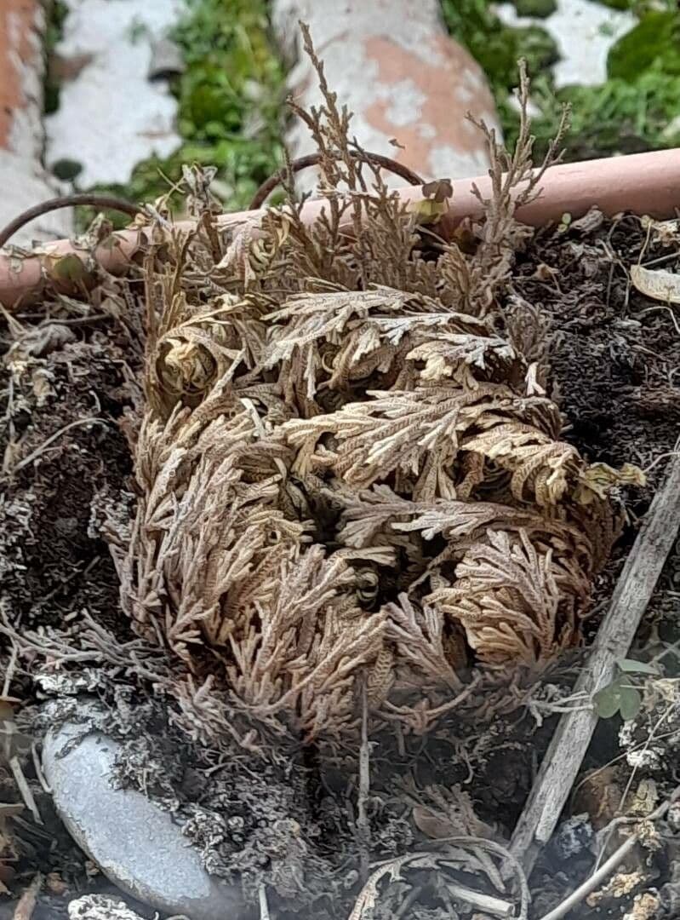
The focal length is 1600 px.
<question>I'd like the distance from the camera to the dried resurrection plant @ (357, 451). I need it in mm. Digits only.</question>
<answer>228</answer>
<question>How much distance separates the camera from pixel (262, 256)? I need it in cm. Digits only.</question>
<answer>24.9</answer>
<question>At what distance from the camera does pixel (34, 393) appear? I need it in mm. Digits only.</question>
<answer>275</answer>
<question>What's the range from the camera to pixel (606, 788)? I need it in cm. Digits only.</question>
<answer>22.8</answer>
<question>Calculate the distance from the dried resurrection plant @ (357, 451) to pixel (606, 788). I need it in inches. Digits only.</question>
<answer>2.3</answer>
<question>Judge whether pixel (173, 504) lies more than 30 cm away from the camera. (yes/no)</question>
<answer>no</answer>
